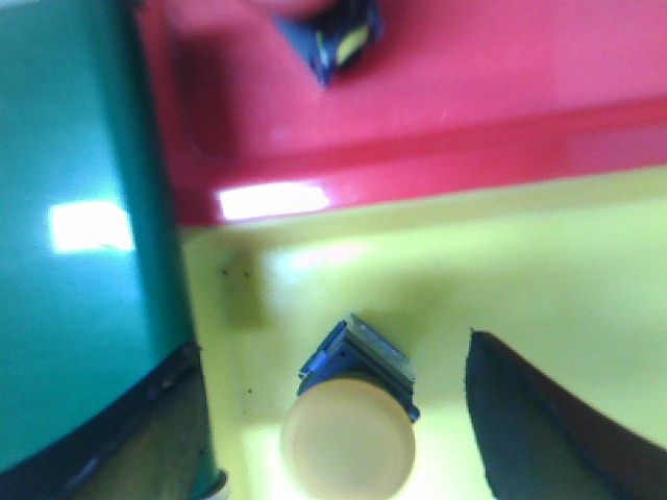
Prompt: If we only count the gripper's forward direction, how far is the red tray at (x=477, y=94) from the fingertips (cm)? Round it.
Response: About 11 cm.

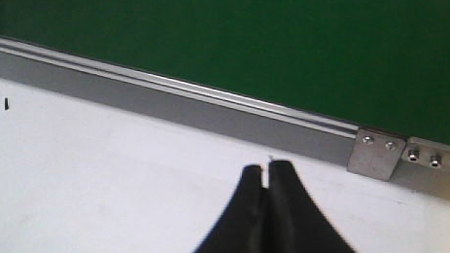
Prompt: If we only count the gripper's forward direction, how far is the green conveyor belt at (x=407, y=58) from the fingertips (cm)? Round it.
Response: About 25 cm.

